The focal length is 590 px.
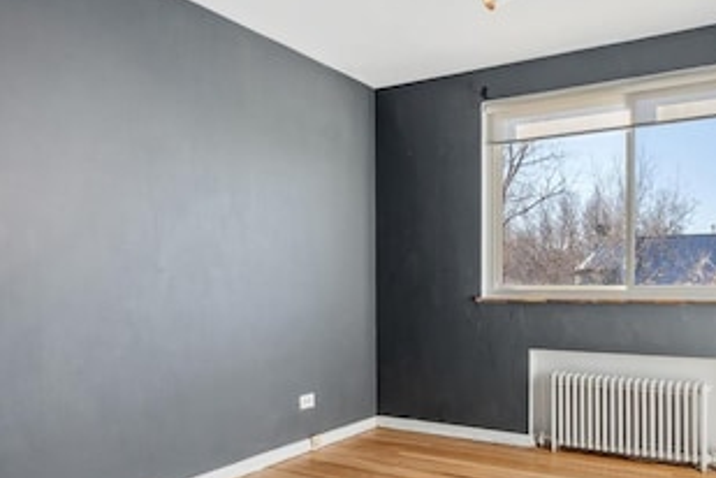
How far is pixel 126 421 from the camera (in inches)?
120

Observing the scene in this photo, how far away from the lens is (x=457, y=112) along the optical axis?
4489 mm

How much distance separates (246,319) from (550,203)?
2.22 m

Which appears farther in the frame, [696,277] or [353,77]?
[353,77]

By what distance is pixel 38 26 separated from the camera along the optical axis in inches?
116

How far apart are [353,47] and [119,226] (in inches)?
76.8

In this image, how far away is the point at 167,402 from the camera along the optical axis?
3.25m

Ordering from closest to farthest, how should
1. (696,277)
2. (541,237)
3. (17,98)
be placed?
1. (17,98)
2. (696,277)
3. (541,237)

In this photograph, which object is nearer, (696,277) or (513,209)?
(696,277)

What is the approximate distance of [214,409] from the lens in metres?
3.47

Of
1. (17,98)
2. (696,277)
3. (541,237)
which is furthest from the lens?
(541,237)

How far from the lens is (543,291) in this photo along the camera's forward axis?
4.09m

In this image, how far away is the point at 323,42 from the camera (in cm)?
410

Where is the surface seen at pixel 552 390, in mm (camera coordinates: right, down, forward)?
(1333, 1033, 3788)

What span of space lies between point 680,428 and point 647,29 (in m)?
2.45

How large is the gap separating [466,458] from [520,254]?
1.51 metres

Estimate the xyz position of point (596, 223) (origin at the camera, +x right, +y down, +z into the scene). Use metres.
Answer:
(1.66, -0.10, 3.91)

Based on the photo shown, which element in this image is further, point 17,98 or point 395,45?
point 395,45

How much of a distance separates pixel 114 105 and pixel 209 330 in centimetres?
127

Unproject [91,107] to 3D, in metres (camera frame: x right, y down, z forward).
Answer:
(-1.22, -0.60, 3.09)

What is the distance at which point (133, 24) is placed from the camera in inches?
130

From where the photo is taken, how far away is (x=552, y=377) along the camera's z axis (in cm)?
381

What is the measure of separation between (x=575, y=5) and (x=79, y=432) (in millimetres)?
3377
